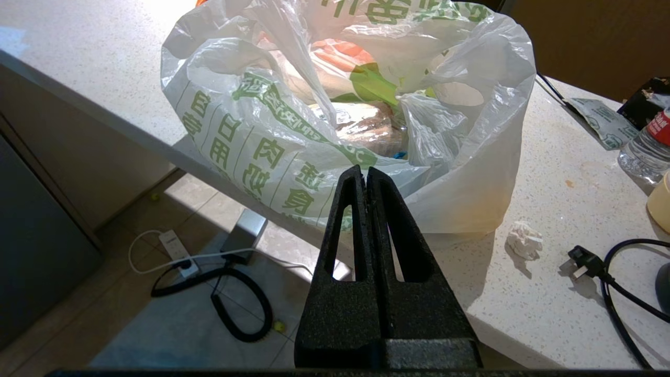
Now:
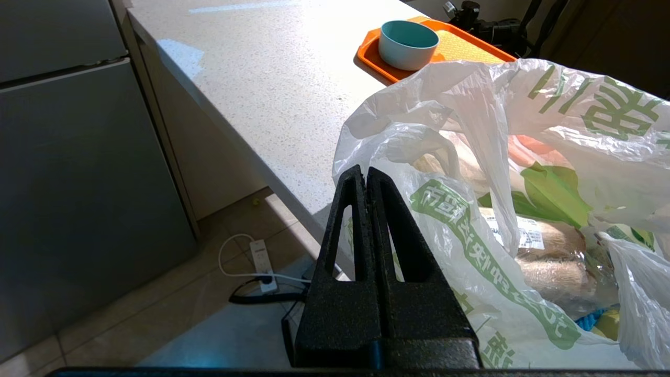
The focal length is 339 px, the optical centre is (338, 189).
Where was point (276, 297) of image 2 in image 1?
[200, 278]
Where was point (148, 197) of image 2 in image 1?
[20, 211]
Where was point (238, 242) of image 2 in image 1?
[147, 240]
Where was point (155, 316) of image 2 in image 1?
[72, 337]
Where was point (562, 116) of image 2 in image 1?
[352, 16]
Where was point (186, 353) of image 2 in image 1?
[118, 358]
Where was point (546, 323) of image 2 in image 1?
[347, 152]
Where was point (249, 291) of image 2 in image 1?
[170, 281]
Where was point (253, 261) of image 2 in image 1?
[167, 252]
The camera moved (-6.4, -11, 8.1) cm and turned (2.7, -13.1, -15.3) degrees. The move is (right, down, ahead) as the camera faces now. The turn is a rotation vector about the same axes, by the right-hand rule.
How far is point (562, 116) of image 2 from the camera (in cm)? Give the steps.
Match in image 1: (352, 16)
Lens distortion: small
Without the rotation = (352, 16) rotated by (-2.7, 13.1, 15.3) degrees = (475, 48)
Shift in x = 475 - 562 = -87 px
Pixels from centre = 475 - 338 = 137 px
Depth = (focal length × move right - pixels from centre × move ahead) / shift = (339 × (-6.4) - 137 × 8.1) / (-87) = (-2169.6 - 1109.7) / (-87) = -3279.3 / (-87) = 37.7 cm
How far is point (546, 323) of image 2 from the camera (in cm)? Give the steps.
Match in image 1: (347, 152)
Lens distortion: small
Without the rotation = (347, 152) rotated by (-2.7, 13.1, 15.3) degrees = (433, 181)
Shift in y = 181 - 323 = -142 px
Pixels from centre = 181 - 189 = -8 px
Depth = (focal length × move down - pixels from centre × move ahead) / shift = (339 × (-11) - (-8) × 8.1) / (-142) = (-3729 - (-64.8)) / (-142) = -3664.2 / (-142) = 25.8 cm
